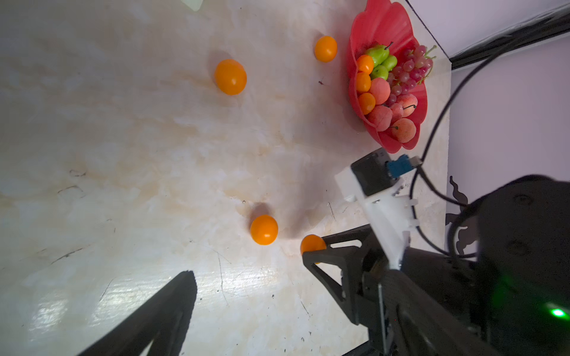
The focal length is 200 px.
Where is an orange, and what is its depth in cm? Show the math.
Location: (264, 229)
Edge pixels: (250, 229), (278, 229)
Apparent span = 278 - 250 = 28 px
Real span ~ 3.1 cm
Distance = focal length * real span / apparent span = 200 * 3.1 / 28 = 22.1 cm
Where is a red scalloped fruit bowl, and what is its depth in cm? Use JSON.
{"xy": [381, 25], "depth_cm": 36.4}
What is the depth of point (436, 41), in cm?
62.8
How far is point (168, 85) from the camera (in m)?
0.193
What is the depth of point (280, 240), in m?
0.267
